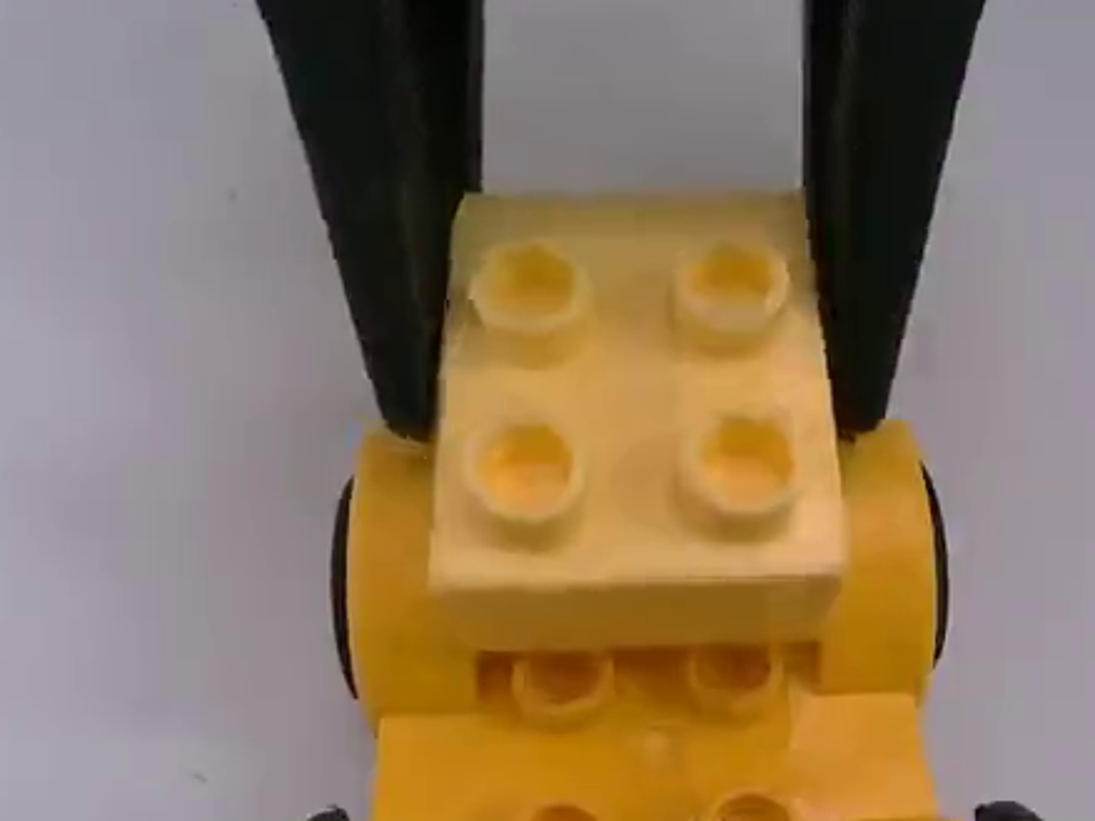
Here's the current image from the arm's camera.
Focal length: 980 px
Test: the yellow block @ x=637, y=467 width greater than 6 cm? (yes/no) no
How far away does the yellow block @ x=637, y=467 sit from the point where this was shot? approx. 7.8 cm
